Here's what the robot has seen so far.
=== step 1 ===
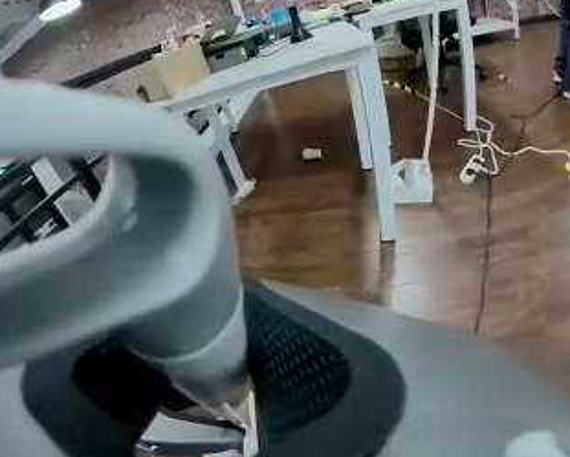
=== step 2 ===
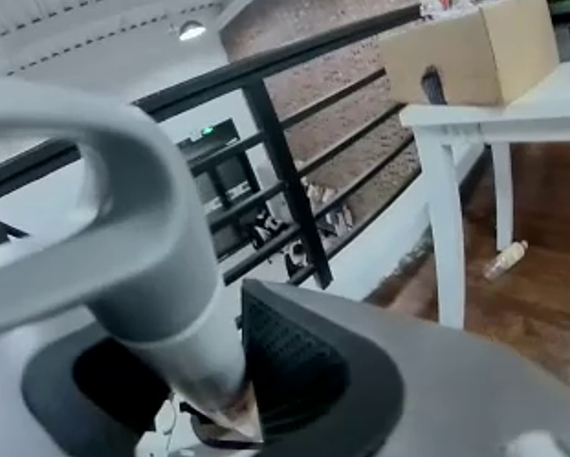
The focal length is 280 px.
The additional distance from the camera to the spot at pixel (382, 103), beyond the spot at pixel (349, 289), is 263 centimetres.
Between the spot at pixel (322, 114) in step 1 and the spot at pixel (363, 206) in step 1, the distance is 123 centimetres.
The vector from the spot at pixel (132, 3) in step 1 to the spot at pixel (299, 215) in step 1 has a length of 404 centimetres.
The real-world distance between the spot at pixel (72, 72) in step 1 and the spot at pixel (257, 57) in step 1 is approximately 502 centimetres.
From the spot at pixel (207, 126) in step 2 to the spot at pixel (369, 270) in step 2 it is 573 centimetres.
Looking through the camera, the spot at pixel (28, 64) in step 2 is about 320 centimetres away.
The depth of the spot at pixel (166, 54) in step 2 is 478 centimetres.
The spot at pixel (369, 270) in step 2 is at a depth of 120 centimetres.
